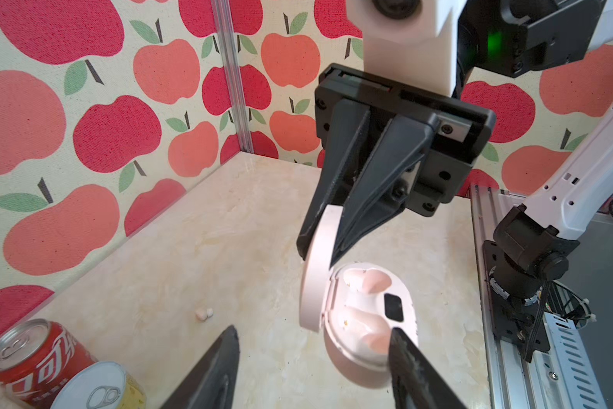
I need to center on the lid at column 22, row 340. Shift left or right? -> left
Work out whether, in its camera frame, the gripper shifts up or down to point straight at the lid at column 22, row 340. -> down
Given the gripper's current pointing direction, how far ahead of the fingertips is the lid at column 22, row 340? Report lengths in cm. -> 13.0
